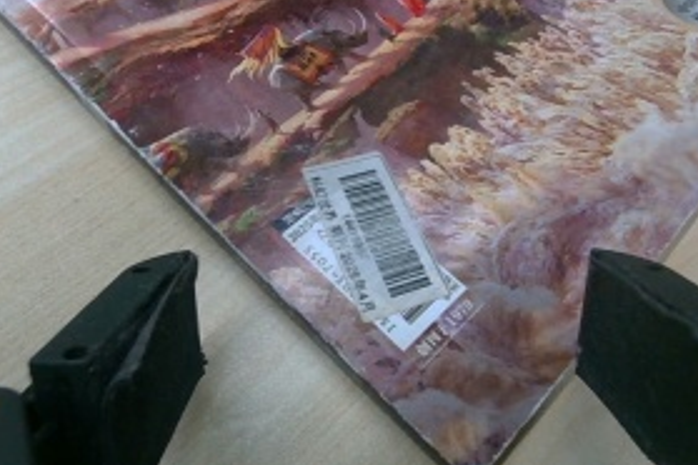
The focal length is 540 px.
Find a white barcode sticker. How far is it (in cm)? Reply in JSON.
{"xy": [394, 281], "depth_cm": 11.3}
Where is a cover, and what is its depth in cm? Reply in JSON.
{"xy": [431, 113], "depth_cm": 13.7}
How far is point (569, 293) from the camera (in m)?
0.114
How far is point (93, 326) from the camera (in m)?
0.067
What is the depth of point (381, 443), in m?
0.102
